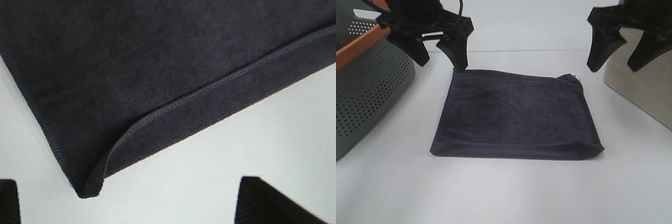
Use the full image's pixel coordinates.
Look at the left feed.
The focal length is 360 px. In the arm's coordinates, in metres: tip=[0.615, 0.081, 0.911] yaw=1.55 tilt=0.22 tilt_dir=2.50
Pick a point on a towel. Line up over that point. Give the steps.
Towel: at (172, 45)
Spot straight below the gripper: (95, 107)
Offset right in the picture ≈ 0.061 m
Offset up in the picture ≈ 0.051 m
Picture right, in the arm's axes = (cos(yaw), sin(yaw)) = (cos(1.55), sin(1.55)) = (0.021, 1.000)
Picture up, in the arm's axes = (-sin(yaw), cos(yaw)) = (-1.000, 0.021)
Move = offset right * picture right + offset up * picture up = 0.061 * (0.021, 1.000) + 0.051 * (-1.000, 0.021) = (-0.050, 0.062) m
Goal = tip + move = (0.615, 0.081) + (-0.050, 0.062) = (0.565, 0.143) m
Distance to move = sqrt((-0.050)^2 + 0.062^2) = 0.080 m
Lined up already (within 0.02 m)? 0.080 >= 0.02, so no
